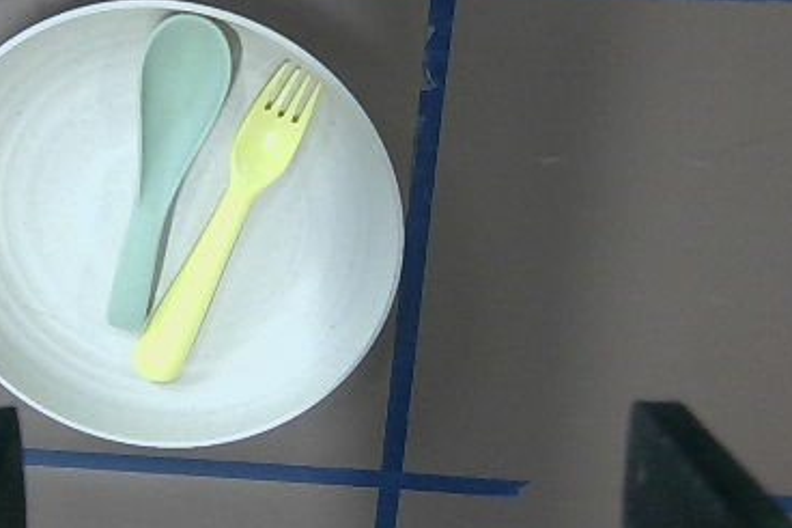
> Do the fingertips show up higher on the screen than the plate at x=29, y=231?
No.
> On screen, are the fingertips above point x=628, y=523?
Yes.
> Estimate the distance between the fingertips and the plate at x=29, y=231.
29.5 centimeters.
